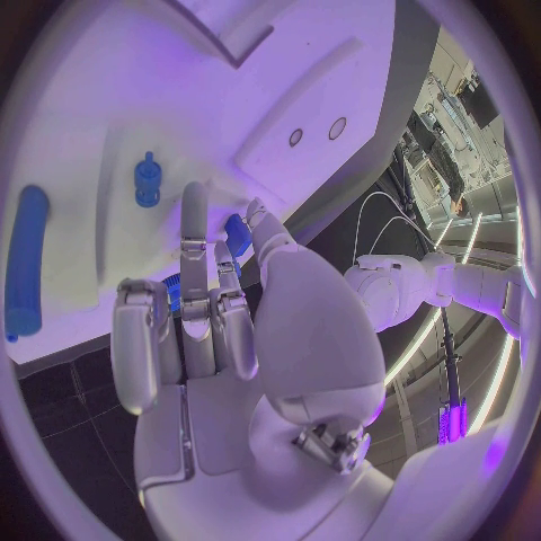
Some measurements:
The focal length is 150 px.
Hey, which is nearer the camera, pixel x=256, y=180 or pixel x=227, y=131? pixel x=227, y=131
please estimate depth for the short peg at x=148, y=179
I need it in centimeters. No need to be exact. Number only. 6
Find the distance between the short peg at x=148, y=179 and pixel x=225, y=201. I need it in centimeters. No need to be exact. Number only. 7
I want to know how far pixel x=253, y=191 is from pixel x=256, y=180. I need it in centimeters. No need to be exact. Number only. 1
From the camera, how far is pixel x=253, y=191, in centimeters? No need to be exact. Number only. 13
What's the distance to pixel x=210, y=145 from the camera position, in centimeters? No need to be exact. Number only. 7
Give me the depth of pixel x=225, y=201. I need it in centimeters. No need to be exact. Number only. 12
